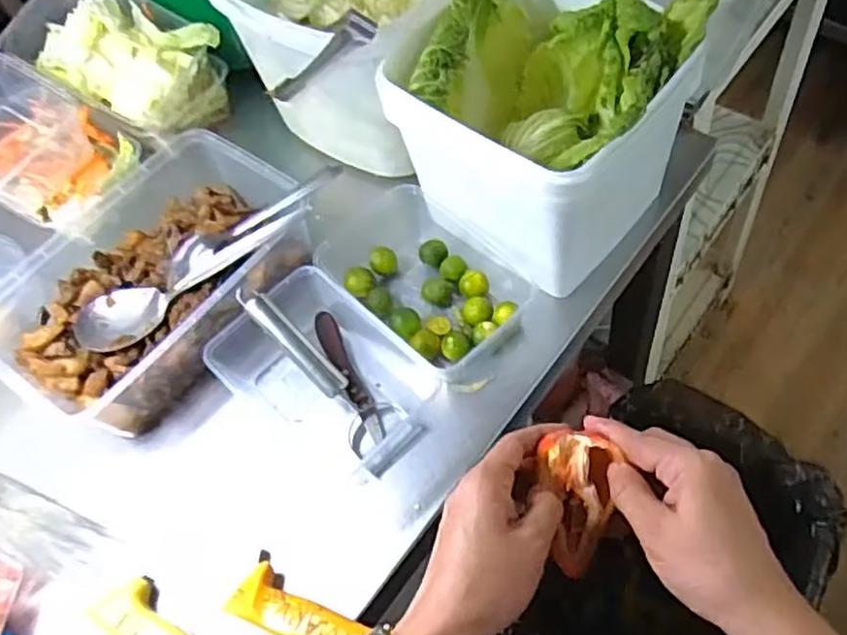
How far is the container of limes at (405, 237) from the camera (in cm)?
61.6
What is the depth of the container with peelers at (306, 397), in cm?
57.1
